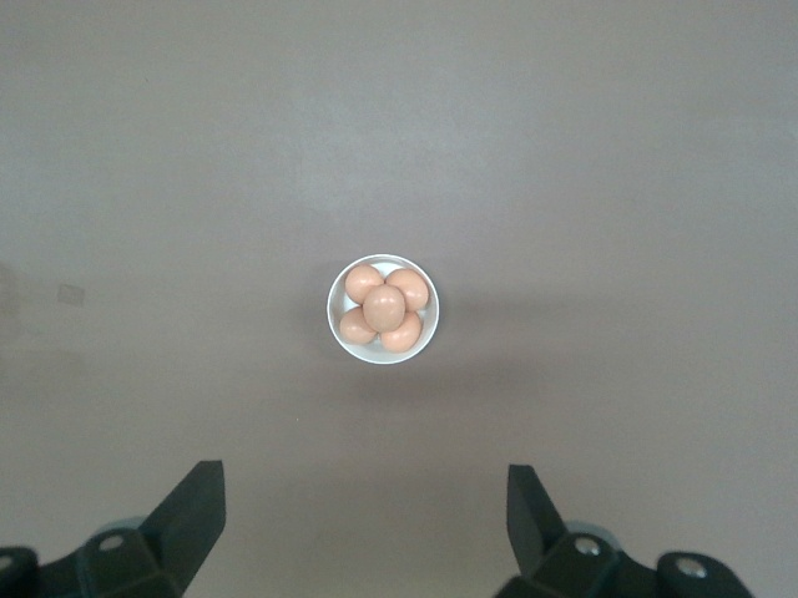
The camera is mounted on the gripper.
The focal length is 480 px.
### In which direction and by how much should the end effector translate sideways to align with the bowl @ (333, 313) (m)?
0.061 m to the left, roughly.

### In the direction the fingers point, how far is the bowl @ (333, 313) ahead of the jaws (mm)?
The bowl @ (333, 313) is 370 mm ahead.

